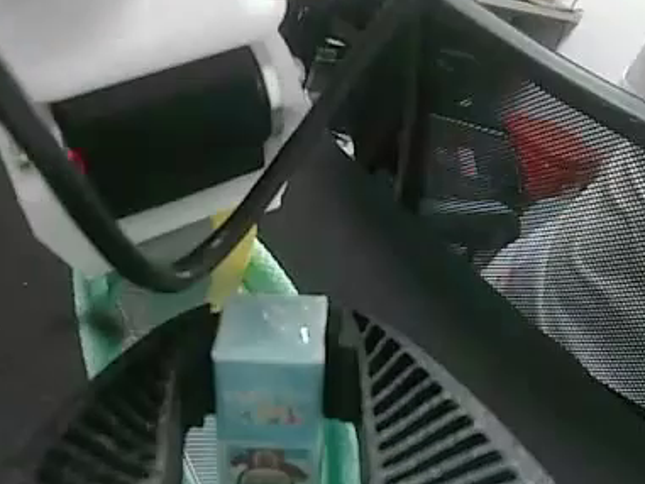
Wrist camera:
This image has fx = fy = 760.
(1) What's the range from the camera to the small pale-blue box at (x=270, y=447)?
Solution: Estimated at 0.127 metres.
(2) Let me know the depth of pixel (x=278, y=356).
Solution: Close to 0.119 metres.
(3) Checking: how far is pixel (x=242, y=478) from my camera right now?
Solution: Maybe 0.130 metres.
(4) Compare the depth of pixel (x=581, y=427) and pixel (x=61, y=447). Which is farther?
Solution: Probably pixel (x=581, y=427).
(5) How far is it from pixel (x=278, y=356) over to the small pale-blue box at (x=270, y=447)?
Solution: It's about 0.018 metres.
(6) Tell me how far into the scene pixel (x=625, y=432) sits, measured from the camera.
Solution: The camera is 0.459 metres from pixel (x=625, y=432).
